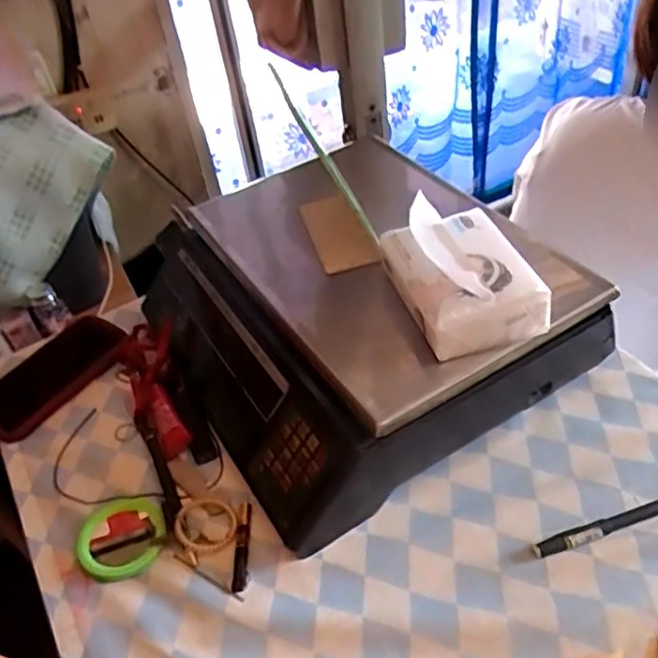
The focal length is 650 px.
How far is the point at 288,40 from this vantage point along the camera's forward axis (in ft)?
2.597

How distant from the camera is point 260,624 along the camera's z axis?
0.455 meters

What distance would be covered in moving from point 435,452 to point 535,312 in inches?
5.08

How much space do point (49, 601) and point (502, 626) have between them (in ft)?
1.084

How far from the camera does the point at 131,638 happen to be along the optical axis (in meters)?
0.460

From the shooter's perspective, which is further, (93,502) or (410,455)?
(93,502)

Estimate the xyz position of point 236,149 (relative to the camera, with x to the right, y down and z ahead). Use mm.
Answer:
(-270, -525, 1910)

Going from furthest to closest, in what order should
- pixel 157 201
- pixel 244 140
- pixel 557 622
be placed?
pixel 244 140
pixel 157 201
pixel 557 622

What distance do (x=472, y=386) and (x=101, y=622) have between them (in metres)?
0.320

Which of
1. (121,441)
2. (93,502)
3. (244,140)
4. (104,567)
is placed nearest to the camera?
(104,567)

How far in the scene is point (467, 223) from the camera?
52.8 cm

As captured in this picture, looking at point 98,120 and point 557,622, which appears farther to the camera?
point 98,120

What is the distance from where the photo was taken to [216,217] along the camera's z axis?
2.244 feet

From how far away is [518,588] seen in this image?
0.458 metres

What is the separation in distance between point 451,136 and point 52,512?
1859mm

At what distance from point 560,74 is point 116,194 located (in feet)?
5.014

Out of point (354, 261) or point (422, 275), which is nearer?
point (422, 275)

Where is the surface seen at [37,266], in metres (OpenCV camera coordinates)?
(-0.384, -0.082, 0.861)

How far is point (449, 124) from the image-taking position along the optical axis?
209.3 centimetres

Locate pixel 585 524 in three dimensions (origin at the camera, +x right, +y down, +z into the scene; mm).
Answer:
(189, 144, 483)

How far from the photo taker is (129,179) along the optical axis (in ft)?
4.759

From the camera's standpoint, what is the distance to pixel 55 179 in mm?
825

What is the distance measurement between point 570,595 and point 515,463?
0.110 metres
